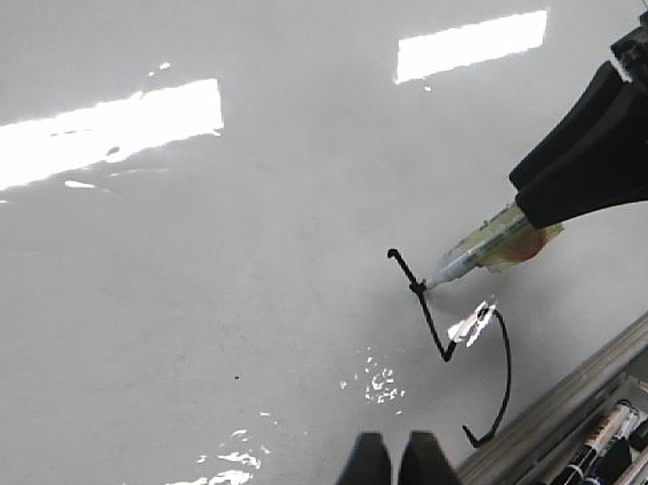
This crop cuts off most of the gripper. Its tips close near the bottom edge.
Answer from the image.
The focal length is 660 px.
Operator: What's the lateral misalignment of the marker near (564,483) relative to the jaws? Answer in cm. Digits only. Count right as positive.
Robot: 14.0
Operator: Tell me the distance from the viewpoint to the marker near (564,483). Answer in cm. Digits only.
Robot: 52.6
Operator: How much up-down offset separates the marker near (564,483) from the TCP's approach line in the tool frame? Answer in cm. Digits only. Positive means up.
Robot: -25.4
